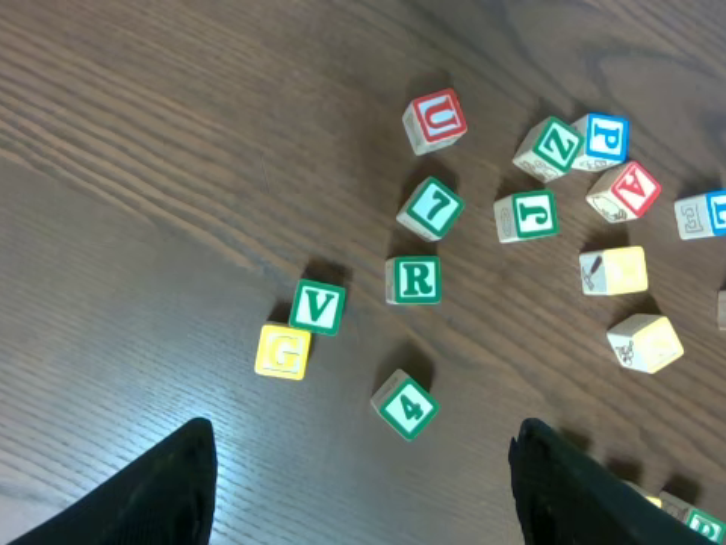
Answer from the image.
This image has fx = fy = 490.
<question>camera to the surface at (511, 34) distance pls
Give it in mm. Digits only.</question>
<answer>359</answer>
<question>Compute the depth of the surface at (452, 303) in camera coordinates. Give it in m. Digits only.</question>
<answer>0.347</answer>
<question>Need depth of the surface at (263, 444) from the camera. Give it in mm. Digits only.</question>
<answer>326</answer>
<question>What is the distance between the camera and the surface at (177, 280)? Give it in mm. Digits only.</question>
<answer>322</answer>
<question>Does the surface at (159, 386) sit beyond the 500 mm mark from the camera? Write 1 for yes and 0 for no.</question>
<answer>0</answer>
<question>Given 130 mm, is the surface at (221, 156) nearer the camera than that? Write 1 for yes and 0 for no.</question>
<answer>0</answer>
